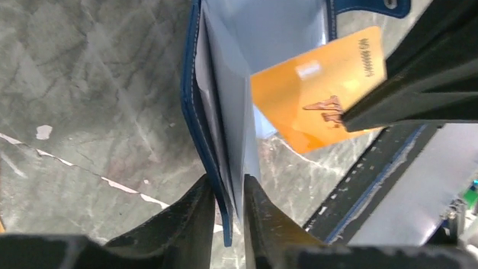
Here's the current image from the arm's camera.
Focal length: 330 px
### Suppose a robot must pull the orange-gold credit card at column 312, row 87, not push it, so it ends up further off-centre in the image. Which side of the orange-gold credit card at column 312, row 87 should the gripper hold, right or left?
Right

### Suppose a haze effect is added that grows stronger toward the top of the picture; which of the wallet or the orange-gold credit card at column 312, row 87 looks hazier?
The wallet

